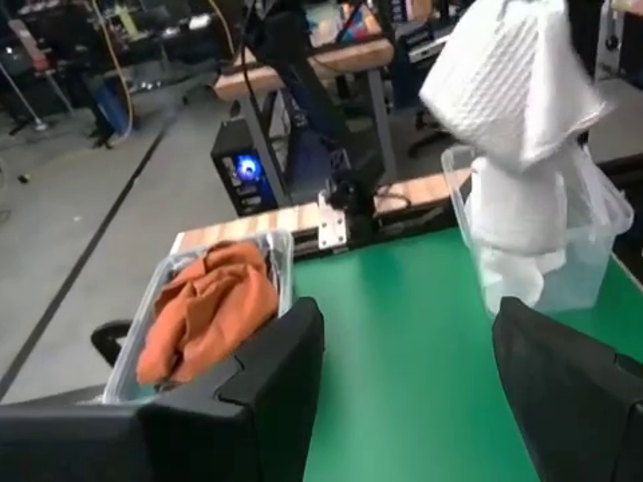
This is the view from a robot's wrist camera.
1. Is point (545,261) further away from the camera than point (557,75)?
yes
2. Could you estimate how far point (381,387) is from the camera? Give it in cm. Round it.
55 centimetres
3. What's the z-distance of point (261,99) from the camera? Give it in cm. Round it.
249 centimetres
4. Figure out whether point (32,378) or point (532,315) is nearer the camera.
point (532,315)
5. I want to know how far point (513,340) is from the camera. Give it in cm. Round it.
9 centimetres
6. What is the distance between point (545,261) and point (32,378), measured point to point? Give it in cm. Round it.
238 centimetres
7. What is the Euclidean distance between point (557,75) and point (532,315)? Give it in cm. Round it.
30 centimetres
